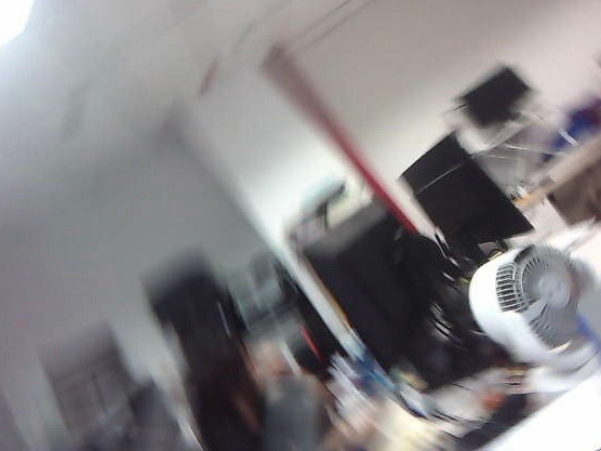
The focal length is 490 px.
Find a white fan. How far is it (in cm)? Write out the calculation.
Location: (524, 293)
Endpoints: (530, 247), (534, 363)
Span in the image = sqrt((534 - 530)^2 + (363 - 247)^2) = 116 px
True span: about 22.8 cm
Depth = focal length * true span / span in the image = 490 * 22.8 / 116 = 96.3 cm
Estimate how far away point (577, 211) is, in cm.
291.6
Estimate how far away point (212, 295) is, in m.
2.809
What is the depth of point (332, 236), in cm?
117.5
